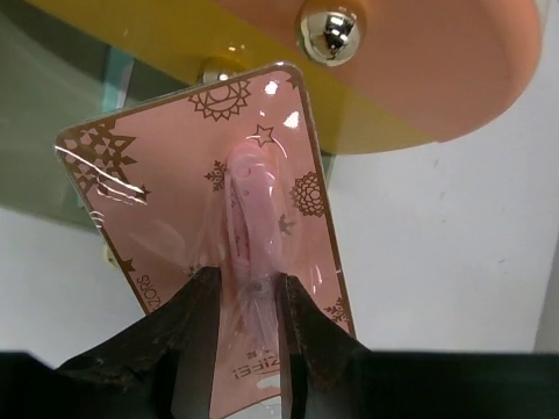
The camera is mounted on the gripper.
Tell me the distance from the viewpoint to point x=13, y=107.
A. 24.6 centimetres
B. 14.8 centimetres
A
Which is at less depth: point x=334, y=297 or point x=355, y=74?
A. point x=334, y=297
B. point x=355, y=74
A
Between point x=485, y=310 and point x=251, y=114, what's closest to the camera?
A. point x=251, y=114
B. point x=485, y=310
A
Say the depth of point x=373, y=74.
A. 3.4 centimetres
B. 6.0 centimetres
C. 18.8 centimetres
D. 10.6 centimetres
C
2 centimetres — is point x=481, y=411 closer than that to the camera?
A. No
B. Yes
A
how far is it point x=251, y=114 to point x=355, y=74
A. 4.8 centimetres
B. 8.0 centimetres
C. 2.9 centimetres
B
